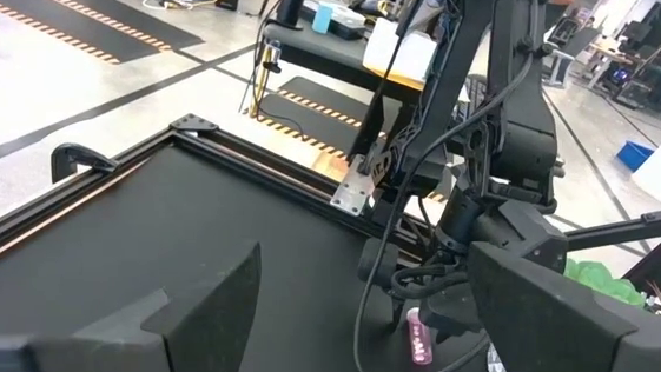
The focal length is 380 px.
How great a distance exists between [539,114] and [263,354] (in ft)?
1.183

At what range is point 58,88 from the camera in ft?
6.992

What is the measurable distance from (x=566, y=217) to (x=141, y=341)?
3.153m

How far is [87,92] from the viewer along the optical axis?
218.9 cm

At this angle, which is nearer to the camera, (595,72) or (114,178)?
(114,178)

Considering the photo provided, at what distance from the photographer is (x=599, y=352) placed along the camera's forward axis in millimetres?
60

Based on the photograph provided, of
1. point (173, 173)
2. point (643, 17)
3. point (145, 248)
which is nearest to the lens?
point (145, 248)

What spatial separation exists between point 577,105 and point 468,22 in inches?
224.61

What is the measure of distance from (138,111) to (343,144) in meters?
1.243

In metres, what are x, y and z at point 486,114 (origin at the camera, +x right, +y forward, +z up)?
(0.148, 0.361, 0.068)

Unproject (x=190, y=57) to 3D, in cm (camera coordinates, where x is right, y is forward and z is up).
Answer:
(-110.4, 300.9, 101.6)

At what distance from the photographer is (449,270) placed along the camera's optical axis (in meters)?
0.380

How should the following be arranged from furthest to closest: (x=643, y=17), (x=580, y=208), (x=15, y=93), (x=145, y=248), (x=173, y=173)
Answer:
(x=643, y=17) > (x=580, y=208) > (x=15, y=93) > (x=173, y=173) > (x=145, y=248)

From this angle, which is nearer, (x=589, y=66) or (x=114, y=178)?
(x=114, y=178)

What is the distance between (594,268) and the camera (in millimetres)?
412

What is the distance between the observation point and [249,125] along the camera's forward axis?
757 mm

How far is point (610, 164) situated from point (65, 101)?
4.719 metres

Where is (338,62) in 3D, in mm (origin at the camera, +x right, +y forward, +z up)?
(18, 819, 263)

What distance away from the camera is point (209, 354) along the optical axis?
0.071 metres

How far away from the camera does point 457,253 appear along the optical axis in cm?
37.4

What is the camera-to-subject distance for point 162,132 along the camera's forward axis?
61.6 cm

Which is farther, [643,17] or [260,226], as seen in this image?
[643,17]

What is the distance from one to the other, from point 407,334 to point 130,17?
3.699 meters
